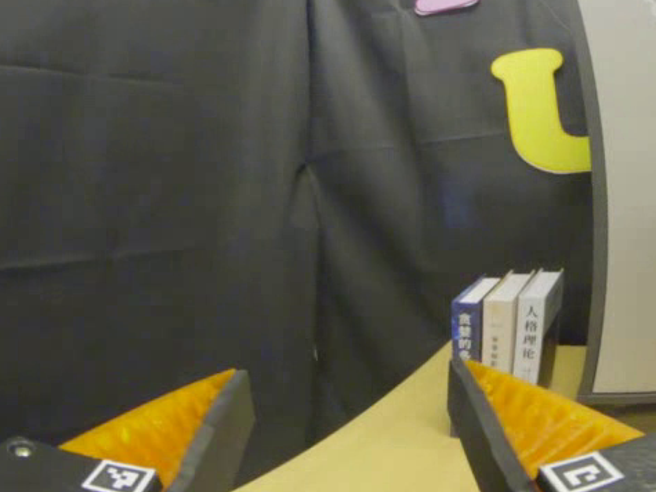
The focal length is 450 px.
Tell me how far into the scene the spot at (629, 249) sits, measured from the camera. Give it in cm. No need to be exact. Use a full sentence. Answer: The estimated depth of the spot at (629, 249) from the camera is 41 cm.
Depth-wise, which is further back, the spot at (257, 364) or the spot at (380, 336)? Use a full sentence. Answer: Comparing how far the spot at (257, 364) and the spot at (380, 336) are from the camera, the farther is the spot at (380, 336).
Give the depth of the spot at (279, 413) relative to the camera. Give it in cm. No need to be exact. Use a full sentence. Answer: The spot at (279, 413) has a depth from the camera of 112 cm.
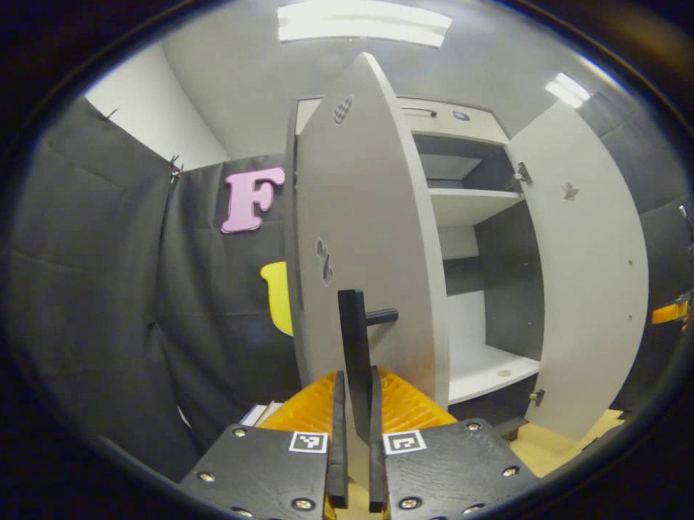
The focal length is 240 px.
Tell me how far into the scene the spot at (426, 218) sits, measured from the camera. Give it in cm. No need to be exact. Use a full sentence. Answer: The estimated depth of the spot at (426, 218) from the camera is 12 cm.
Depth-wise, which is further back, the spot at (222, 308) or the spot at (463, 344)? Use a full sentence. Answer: Comparing how far the spot at (222, 308) and the spot at (463, 344) are from the camera, the farther is the spot at (222, 308).
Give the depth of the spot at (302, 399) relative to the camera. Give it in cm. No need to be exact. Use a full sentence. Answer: The spot at (302, 399) has a depth from the camera of 9 cm.
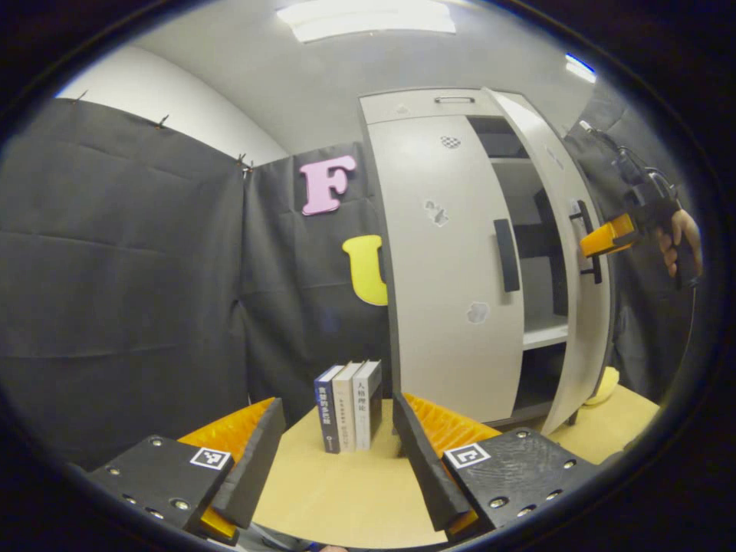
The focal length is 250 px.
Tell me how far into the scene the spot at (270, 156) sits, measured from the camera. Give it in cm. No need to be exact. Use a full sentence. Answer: The estimated depth of the spot at (270, 156) from the camera is 210 cm.
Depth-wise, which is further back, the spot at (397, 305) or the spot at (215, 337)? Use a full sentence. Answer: Comparing how far the spot at (397, 305) and the spot at (215, 337) are from the camera, the farther is the spot at (215, 337).
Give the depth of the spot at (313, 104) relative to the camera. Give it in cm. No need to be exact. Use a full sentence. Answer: The spot at (313, 104) has a depth from the camera of 176 cm.
